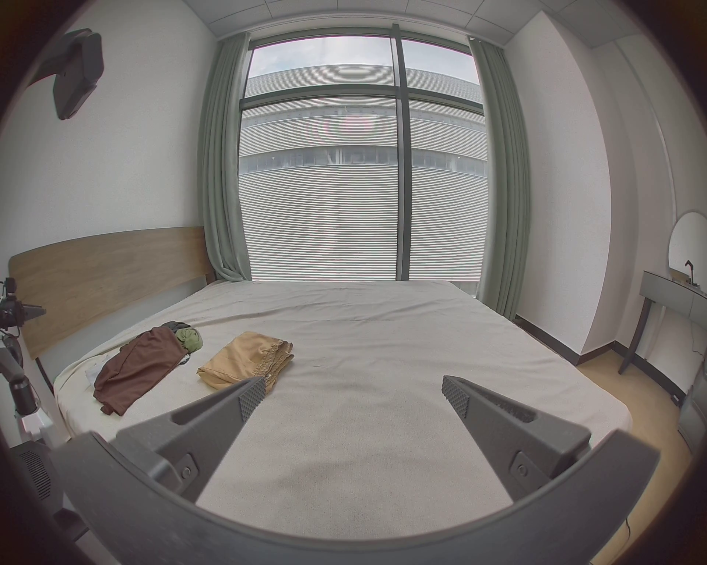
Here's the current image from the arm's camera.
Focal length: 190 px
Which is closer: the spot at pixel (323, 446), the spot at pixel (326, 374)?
spot at pixel (323, 446)
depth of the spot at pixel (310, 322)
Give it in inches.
31.6
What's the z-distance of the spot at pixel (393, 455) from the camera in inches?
10.6
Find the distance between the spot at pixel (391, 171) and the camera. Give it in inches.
55.9
